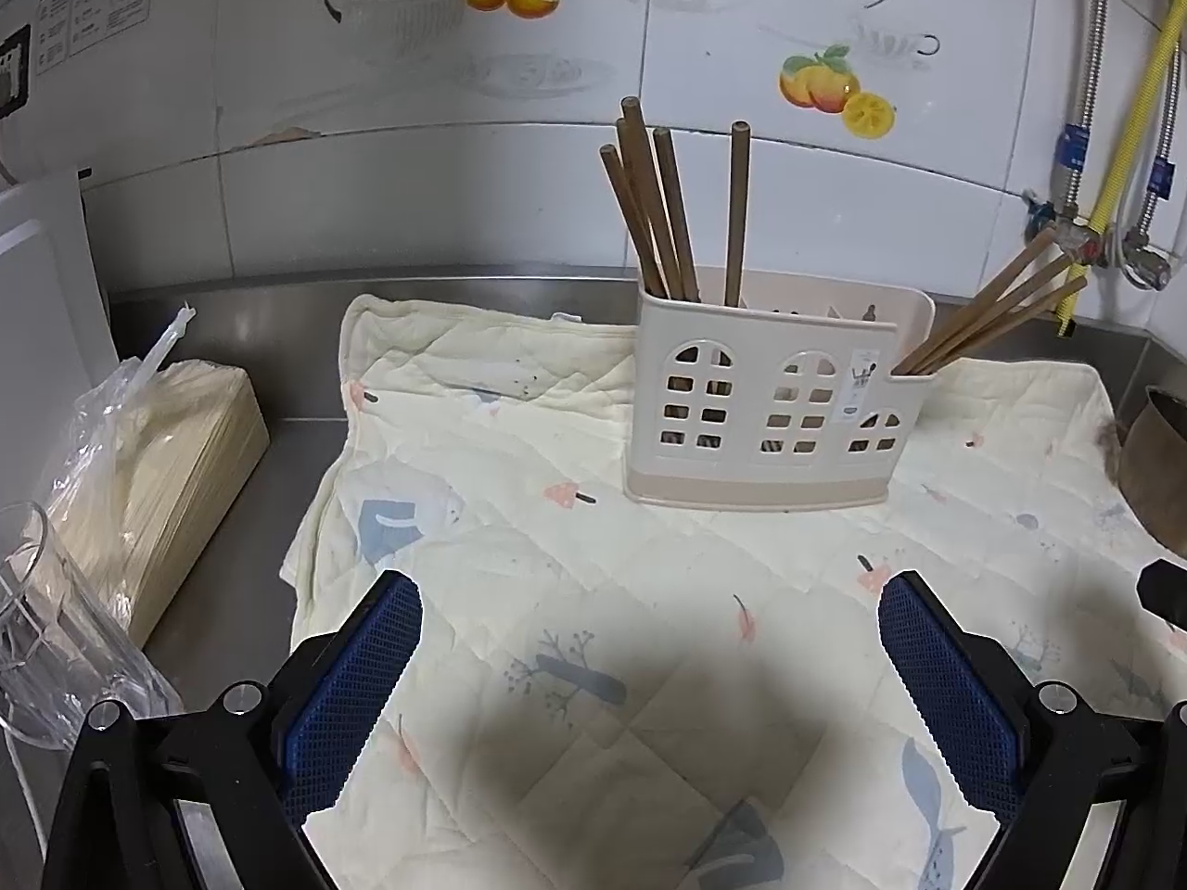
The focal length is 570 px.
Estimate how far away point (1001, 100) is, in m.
0.36
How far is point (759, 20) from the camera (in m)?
0.33
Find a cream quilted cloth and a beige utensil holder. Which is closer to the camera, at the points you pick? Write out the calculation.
Cream quilted cloth: pixel (652, 722), depth ≈ 24.0 cm
Beige utensil holder: pixel (765, 404), depth ≈ 32.9 cm
Comparison: 24.0 < 32.9
Answer: cream quilted cloth
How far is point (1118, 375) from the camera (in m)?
0.52
